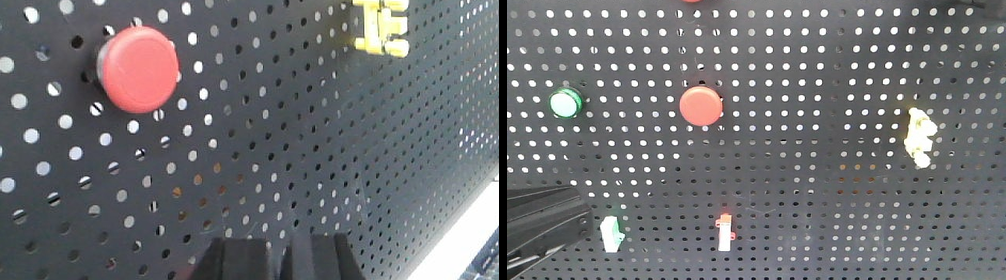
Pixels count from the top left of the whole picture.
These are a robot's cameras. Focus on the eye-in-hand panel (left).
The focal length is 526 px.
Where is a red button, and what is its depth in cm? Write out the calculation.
Pixel: (138, 67)
Endpoints: (109, 98), (168, 39)
Size in pixels = sqrt((168 - 109)^2 + (98 - 39)^2) = 83 px
Physical size ≈ 3.9 cm
Depth = focal length * physical size / size in pixels = 526 * 3.9 / 83 = 24.7 cm
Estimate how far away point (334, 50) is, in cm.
38.0
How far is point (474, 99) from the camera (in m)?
0.598
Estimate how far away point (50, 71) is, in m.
0.227
